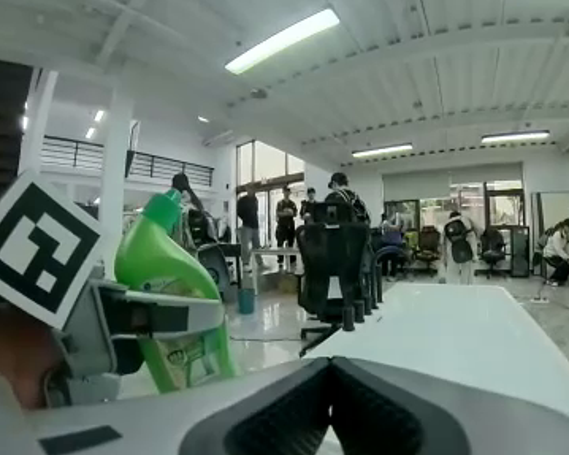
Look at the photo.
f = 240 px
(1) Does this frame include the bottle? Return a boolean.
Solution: true
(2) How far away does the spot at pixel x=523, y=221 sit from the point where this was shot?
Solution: 3.32 m from the camera.
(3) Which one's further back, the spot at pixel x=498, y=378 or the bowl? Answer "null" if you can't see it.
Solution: null
